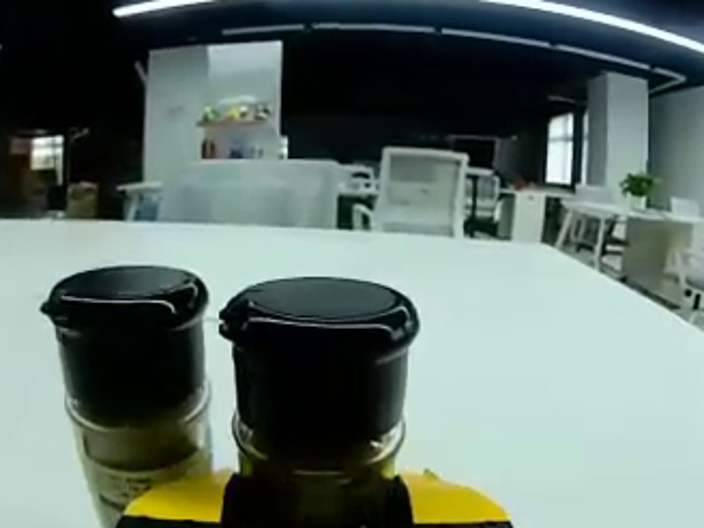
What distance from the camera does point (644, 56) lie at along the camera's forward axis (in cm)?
428.1

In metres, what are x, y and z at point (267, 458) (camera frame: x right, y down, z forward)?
(-0.016, 0.039, 0.083)

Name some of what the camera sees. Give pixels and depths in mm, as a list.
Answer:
- dark spice bottle (316, 456): 81 mm

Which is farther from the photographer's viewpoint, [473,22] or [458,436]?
[473,22]

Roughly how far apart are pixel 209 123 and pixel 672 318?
4083mm

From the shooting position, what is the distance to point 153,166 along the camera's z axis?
199.72 inches

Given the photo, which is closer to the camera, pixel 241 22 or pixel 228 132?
pixel 228 132

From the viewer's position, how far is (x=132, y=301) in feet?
0.291

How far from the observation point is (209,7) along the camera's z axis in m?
4.095

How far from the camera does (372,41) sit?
4.967 metres

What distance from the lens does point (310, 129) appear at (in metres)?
5.079

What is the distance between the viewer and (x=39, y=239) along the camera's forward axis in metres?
0.731

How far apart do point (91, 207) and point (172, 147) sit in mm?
1271

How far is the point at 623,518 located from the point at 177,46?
5912 mm

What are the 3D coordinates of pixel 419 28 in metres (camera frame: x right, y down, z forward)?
(0.834, -2.736, 4.744)

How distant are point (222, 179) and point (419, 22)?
14.487 feet

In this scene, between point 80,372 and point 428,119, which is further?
point 428,119

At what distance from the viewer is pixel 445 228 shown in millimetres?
2366
